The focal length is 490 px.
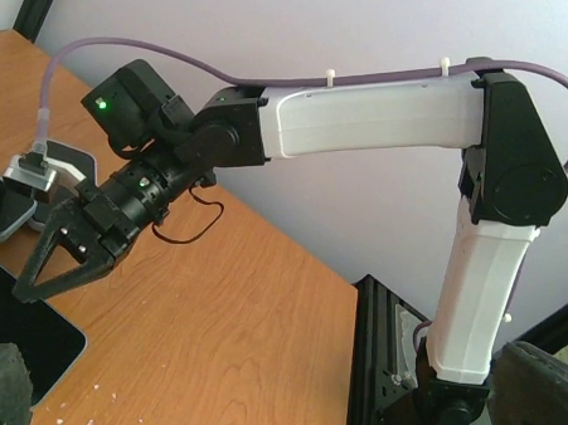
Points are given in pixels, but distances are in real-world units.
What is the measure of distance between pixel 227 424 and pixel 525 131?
0.376 metres

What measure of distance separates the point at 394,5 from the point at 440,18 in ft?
0.212

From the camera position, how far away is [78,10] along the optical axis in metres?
0.769

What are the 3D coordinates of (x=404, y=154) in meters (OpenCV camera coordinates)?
(0.189, -0.093, 0.786)

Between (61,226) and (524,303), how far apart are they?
76.7cm

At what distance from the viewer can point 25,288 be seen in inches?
14.86

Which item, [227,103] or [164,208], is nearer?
[227,103]

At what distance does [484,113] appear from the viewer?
37.5 cm

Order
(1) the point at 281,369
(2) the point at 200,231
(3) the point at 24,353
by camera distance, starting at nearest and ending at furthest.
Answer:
(3) the point at 24,353
(1) the point at 281,369
(2) the point at 200,231

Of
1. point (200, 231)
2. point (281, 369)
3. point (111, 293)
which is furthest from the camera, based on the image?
point (200, 231)

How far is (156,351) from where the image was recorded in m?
0.497

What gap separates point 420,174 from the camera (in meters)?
0.797

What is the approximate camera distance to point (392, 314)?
2.765 ft

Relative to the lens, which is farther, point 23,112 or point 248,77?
point 248,77

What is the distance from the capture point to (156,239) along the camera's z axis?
613 mm

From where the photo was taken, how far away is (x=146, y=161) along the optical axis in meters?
0.431

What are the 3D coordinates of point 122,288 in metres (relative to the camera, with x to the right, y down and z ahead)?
(-0.175, 0.082, 0.525)

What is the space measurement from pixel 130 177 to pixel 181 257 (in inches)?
8.71

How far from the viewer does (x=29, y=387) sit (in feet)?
0.317

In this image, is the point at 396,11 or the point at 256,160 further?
the point at 396,11

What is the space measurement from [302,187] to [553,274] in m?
0.432

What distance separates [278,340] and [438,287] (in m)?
0.382

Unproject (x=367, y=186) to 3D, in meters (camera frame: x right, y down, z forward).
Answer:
(0.136, -0.043, 0.822)
